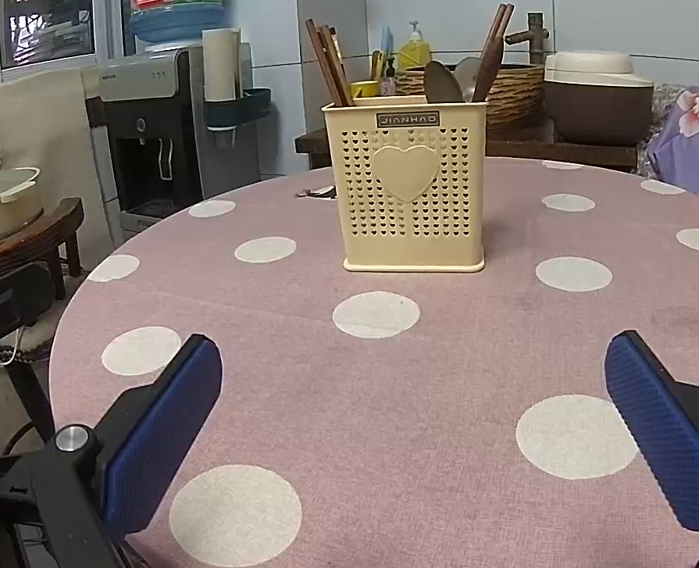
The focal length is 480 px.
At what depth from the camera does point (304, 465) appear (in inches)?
9.94

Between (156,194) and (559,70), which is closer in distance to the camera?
(559,70)

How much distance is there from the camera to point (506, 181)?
663mm

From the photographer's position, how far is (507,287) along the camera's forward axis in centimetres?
40.0

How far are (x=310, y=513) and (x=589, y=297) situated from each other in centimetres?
28.0

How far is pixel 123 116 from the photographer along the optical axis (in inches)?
42.39

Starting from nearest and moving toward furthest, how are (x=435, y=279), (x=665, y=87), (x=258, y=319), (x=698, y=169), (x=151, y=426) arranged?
(x=151, y=426) → (x=258, y=319) → (x=435, y=279) → (x=698, y=169) → (x=665, y=87)

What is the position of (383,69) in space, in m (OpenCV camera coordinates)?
(0.093, -0.644, 1.348)

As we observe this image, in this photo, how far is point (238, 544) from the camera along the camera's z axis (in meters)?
0.205

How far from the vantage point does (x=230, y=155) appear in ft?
3.856

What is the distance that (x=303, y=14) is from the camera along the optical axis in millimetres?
1071

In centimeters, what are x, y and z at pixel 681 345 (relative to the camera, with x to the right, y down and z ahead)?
(23.2, 5.5, 28.3)

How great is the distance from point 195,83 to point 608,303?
97.9 centimetres

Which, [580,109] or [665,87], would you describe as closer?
[580,109]

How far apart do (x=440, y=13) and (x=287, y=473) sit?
4.546 feet

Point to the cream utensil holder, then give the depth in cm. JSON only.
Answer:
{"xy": [412, 195], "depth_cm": 41.0}

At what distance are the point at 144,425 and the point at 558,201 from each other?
23.45 inches

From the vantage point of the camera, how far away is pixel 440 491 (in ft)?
0.738
